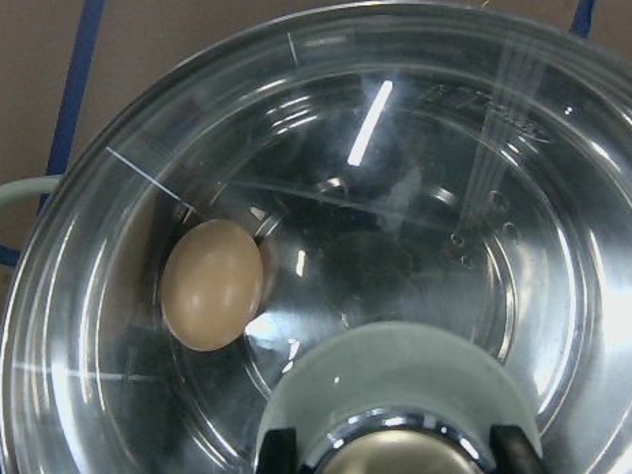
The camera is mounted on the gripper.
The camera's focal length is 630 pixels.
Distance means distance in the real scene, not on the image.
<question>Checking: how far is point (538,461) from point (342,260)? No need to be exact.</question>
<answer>17 cm</answer>
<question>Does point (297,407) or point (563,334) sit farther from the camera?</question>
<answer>point (563,334)</answer>
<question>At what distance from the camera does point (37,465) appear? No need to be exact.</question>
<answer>21 cm</answer>
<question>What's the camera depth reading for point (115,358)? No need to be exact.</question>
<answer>23 cm</answer>
